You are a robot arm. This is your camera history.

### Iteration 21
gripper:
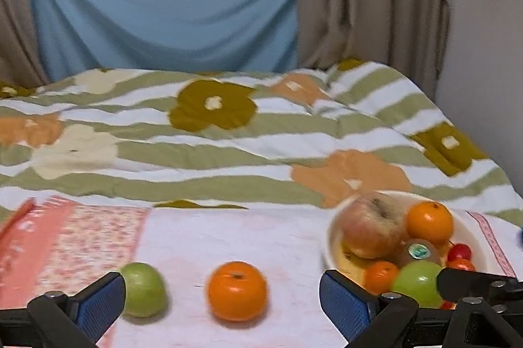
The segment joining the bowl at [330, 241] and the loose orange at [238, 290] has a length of 124 mm.
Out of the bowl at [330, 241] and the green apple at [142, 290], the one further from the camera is the bowl.

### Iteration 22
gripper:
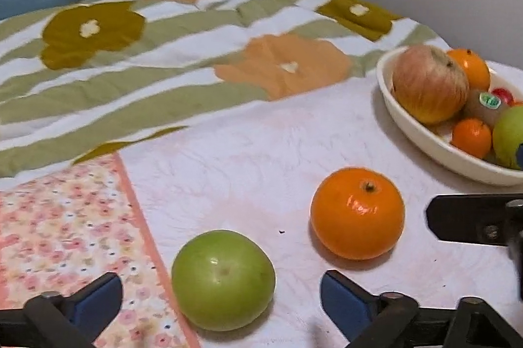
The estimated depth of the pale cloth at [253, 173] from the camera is 269 mm.
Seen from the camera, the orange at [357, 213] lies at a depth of 193 mm.
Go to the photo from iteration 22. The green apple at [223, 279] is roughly 50 mm across.
